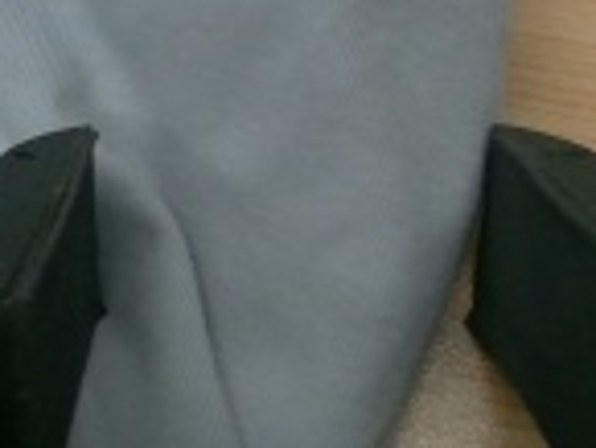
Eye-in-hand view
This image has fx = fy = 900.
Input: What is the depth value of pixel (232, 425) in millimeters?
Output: 89 mm
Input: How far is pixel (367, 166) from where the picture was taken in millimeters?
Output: 93 mm
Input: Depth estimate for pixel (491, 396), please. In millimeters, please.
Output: 99 mm
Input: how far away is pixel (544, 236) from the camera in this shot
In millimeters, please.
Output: 80 mm
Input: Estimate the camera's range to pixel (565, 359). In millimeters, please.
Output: 79 mm
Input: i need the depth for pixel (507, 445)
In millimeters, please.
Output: 104 mm
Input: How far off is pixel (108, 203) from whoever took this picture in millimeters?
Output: 97 mm
